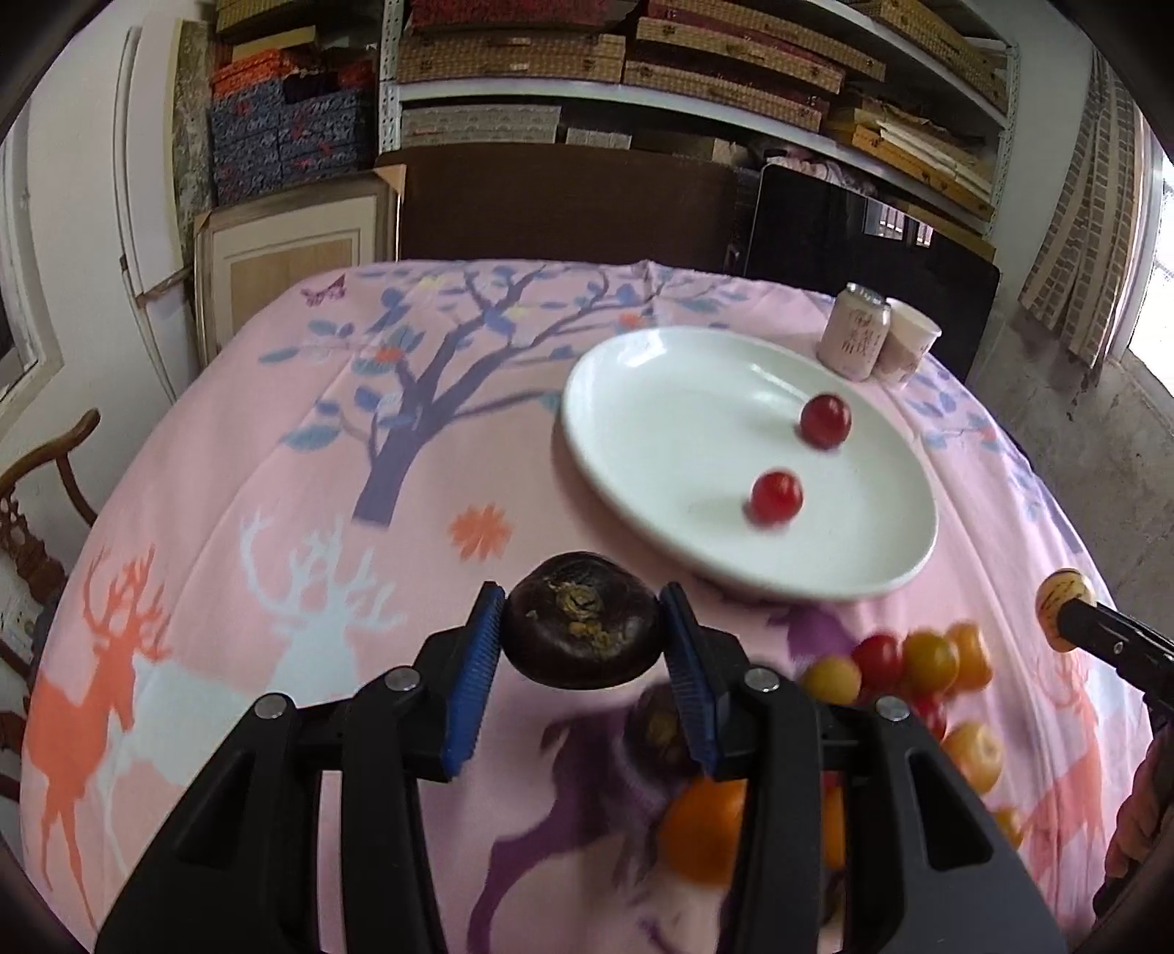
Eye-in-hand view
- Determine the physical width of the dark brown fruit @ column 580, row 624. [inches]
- 1.5 inches.
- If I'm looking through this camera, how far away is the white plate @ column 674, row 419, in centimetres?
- 30.0 centimetres.
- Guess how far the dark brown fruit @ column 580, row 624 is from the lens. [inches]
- 4.0 inches.
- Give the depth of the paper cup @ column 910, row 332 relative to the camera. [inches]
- 14.1 inches.
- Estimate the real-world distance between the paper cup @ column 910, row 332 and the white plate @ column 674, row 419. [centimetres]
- 30.8 centimetres.
